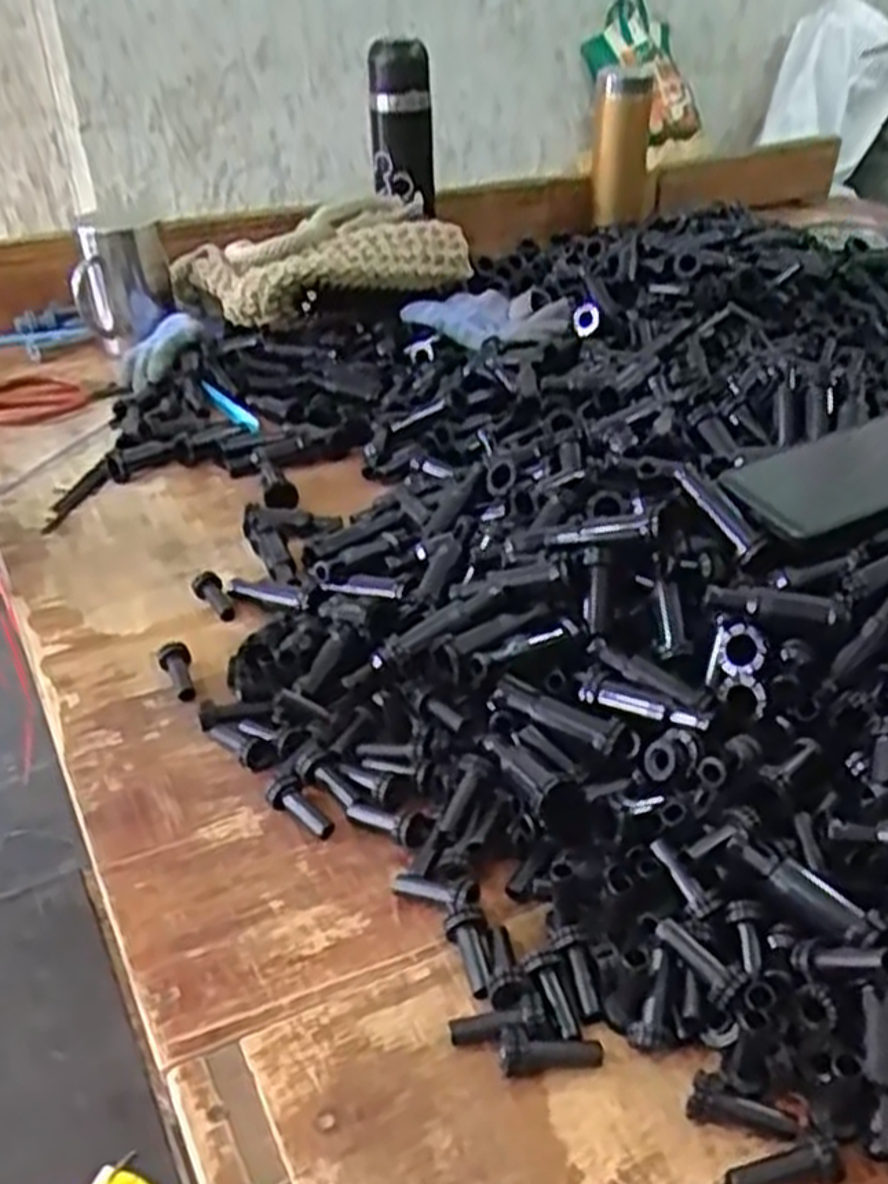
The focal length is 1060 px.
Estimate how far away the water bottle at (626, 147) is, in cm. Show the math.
Opposite edges: (625, 68), (615, 225)
Actual span ≈ 18.6 cm
Span in the image = √((625 − 615)² + (225 − 68)²) = 157 px
Depth = focal length × actual span ÷ span in the image = 1060 × 18.6 ÷ 157 = 125.6 cm
